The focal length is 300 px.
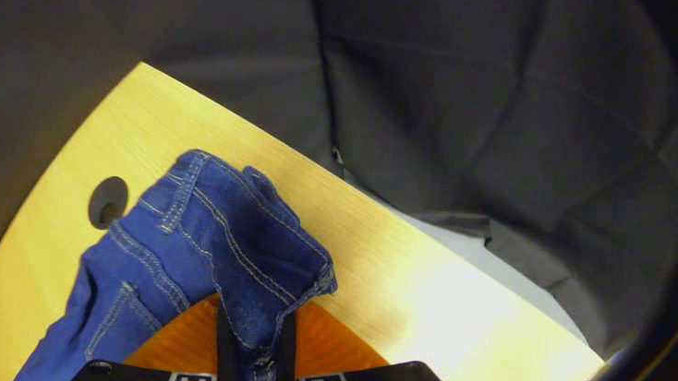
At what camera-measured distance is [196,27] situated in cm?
27.7

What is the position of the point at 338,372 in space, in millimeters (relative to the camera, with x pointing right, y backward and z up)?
(5, -77, -64)

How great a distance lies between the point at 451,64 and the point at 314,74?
0.724 feet

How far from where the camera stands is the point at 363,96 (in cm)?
46.9

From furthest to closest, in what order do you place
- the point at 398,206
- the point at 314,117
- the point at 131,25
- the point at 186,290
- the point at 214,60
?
the point at 398,206, the point at 314,117, the point at 214,60, the point at 131,25, the point at 186,290

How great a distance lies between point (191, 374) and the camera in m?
0.063

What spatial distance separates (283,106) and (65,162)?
0.351 m

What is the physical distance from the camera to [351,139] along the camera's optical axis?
1.925 feet

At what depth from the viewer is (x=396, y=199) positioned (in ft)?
2.446

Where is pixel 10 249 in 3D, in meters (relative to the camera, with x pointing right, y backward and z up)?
(-0.391, -0.187, -0.099)

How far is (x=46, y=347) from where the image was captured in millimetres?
118

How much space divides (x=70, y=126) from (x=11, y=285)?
0.828 feet

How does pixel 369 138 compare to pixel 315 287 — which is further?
pixel 369 138

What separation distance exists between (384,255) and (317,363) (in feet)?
0.373

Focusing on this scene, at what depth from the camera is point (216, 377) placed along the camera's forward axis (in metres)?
0.066

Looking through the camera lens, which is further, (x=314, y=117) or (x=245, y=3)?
(x=314, y=117)

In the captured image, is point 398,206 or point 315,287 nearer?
point 315,287

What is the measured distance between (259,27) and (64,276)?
0.412 metres

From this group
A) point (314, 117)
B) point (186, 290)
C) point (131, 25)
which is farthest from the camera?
point (314, 117)

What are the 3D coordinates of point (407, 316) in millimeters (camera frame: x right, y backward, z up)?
(50, -173, -90)

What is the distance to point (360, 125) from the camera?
538 millimetres

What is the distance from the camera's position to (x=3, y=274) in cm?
17.2

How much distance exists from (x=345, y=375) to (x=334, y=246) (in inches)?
4.74
